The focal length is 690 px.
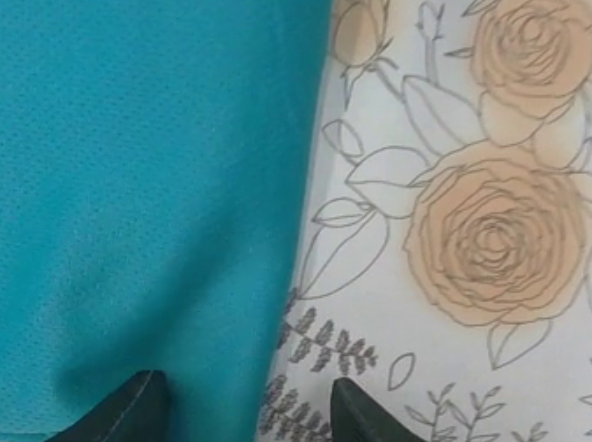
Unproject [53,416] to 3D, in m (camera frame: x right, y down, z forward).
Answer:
(-0.053, 0.042, 0.143)

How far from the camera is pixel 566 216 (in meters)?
0.155

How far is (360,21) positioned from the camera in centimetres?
15.5

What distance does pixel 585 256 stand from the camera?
155mm

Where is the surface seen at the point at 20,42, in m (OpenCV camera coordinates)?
(-0.056, -0.036, 0.140)

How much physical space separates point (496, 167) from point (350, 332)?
0.157ft

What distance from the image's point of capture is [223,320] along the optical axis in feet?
0.486

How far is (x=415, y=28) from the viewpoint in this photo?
0.155m

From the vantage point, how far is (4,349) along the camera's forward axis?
0.462ft

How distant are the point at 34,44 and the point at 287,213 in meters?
0.062

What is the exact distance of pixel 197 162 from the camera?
144 millimetres

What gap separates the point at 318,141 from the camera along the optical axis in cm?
15.4

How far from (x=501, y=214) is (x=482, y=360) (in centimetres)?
3.2

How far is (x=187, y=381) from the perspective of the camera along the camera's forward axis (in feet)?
0.486

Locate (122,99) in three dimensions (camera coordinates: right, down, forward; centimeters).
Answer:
(-3.5, -2.5, 14.2)

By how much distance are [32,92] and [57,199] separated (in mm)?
22

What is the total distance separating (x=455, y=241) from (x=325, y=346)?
0.120 ft

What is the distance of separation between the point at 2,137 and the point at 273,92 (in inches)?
2.22
